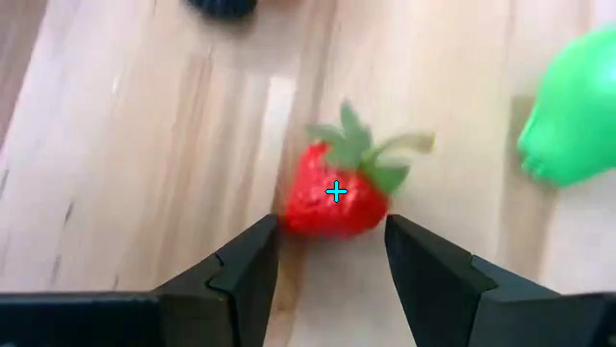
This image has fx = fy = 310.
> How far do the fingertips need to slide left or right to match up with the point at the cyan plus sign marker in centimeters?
0.2 cm left to line up with the point at the cyan plus sign marker.
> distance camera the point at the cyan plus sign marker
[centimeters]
Its depth is about 9.7 cm.
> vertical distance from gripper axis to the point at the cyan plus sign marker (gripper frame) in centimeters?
You need 1.8 cm up.
